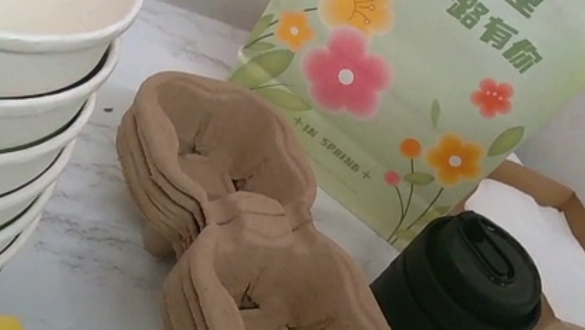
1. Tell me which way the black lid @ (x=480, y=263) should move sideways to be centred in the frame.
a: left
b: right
a
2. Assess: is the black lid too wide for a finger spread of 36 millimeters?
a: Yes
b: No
a
